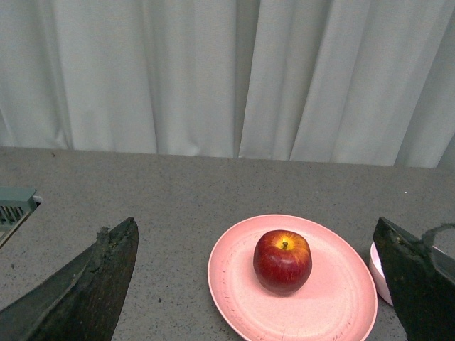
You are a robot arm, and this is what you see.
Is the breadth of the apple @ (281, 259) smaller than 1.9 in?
no

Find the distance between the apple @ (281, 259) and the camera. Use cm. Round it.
35 cm

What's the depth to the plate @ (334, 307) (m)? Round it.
0.38 m

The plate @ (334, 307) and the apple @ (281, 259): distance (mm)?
107 mm

